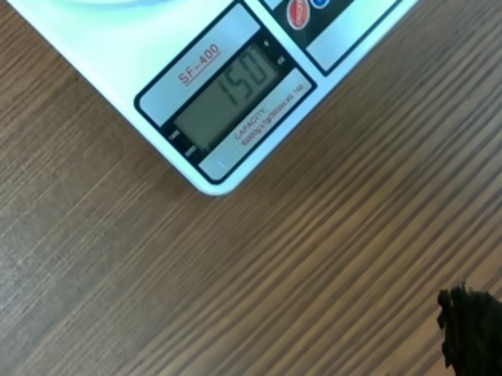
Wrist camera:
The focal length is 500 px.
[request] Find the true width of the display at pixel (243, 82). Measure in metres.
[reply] Approximately 0.021 metres
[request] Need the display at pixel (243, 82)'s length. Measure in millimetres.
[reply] Approximately 51 millimetres
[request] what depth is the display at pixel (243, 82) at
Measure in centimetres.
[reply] Approximately 22.7 centimetres
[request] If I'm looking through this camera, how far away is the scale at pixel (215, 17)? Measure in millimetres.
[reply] Approximately 221 millimetres
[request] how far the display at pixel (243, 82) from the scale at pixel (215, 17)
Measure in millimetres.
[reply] Approximately 31 millimetres
